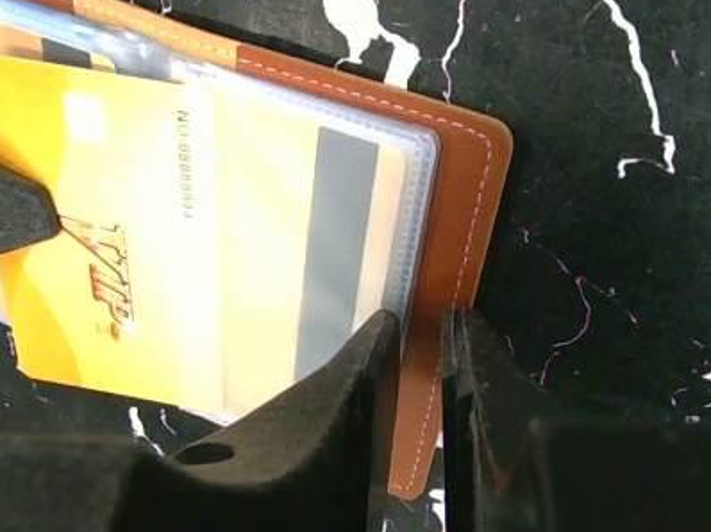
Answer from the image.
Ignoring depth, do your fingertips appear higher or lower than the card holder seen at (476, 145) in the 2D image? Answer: lower
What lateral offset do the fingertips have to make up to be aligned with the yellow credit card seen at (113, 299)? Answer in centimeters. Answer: left by 7.5
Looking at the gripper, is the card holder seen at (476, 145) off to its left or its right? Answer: right
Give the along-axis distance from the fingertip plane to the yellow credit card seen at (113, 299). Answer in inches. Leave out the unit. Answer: 0.6
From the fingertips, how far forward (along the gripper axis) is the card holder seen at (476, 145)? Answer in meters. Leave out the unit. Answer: 0.016
